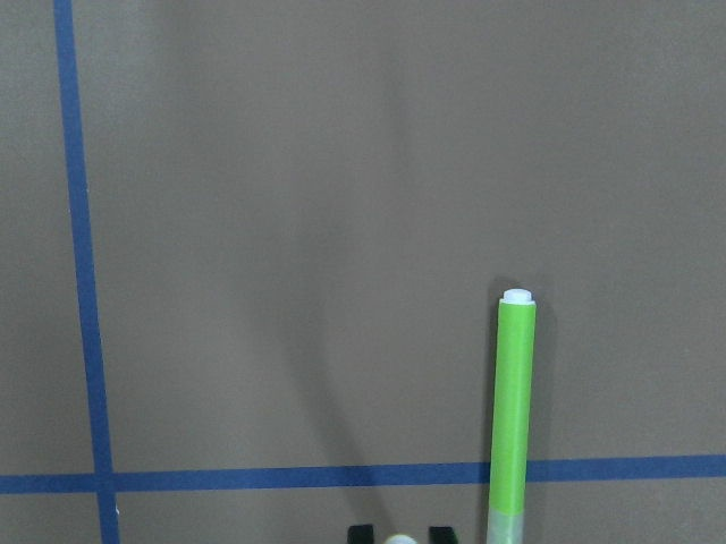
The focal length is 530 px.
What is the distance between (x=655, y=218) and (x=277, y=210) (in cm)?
17.2

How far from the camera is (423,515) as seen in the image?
250 millimetres

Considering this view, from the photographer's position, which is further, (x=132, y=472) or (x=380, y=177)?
(x=132, y=472)

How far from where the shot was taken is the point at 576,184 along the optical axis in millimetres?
236

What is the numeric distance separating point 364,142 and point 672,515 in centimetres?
22.0

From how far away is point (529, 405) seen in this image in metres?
0.235

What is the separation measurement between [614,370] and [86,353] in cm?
25.6

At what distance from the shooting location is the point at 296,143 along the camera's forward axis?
25.2cm

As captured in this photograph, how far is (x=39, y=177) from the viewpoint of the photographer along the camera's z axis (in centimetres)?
26.9

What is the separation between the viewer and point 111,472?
26.9 cm

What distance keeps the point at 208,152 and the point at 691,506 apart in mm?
277

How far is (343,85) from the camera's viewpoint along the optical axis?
24.8cm

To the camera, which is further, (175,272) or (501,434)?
(175,272)

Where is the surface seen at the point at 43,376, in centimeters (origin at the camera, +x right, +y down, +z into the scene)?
(-16.6, 5.3, 27.2)

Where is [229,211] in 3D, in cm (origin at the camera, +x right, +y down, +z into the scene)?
(-6.5, -3.1, 25.7)

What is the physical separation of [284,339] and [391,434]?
6.9 centimetres

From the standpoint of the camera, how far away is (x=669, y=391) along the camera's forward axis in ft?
0.767

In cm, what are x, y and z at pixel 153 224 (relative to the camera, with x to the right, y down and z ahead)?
(-10.4, -2.5, 26.2)

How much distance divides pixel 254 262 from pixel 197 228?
0.109 ft

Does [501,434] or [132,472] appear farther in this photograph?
[132,472]

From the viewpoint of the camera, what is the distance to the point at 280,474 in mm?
258
